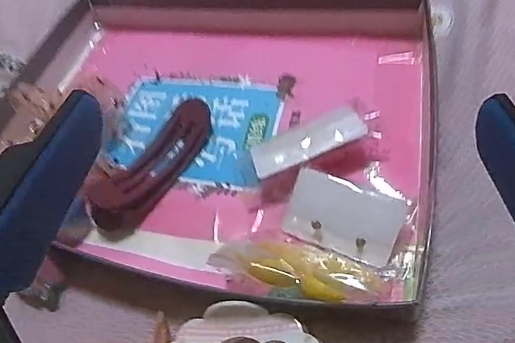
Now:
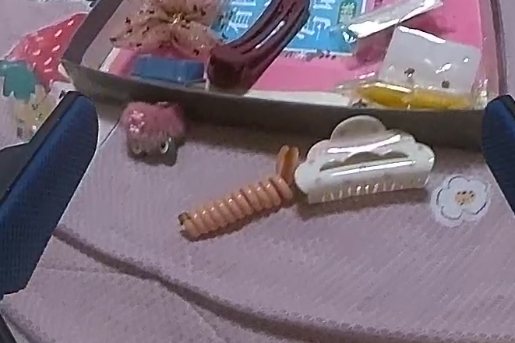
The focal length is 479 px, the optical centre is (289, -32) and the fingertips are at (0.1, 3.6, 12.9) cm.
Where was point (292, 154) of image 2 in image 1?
[166, 325]
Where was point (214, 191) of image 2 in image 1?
out of view
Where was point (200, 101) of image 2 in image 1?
[72, 254]
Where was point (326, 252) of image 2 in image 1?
out of view
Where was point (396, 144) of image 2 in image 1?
[279, 332]
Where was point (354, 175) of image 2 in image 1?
out of view
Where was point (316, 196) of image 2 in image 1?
out of view
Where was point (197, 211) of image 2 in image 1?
out of view
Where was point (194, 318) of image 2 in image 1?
out of view
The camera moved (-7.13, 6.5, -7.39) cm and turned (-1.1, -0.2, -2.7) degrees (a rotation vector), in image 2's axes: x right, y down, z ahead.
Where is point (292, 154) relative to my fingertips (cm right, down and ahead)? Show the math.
Same point in image 1: (166, 325)
Lens distortion: too large to triangulate
Depth by eye ≈ 25.8 cm
Right of the camera ≈ 0.2 cm
Down from the camera ≈ 10.6 cm
Offset = (right, down, depth) - fingertips = (0.2, 10.6, 25.8) - (0.1, 3.6, 12.9) = (0.1, 7.0, 12.9) cm
Between the fingers? no
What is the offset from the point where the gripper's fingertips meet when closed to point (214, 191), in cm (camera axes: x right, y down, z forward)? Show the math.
Same point in image 1: out of view, so can't triangulate
Depth by eye ≈ 26.1 cm
Right of the camera ≈ -4.4 cm
Down from the camera ≈ 13.3 cm
Offset = (right, down, depth) - fingertips = (-4.4, 13.3, 26.1) - (0.1, 3.6, 12.9) = (-4.5, 9.7, 13.2) cm
Between the fingers? no
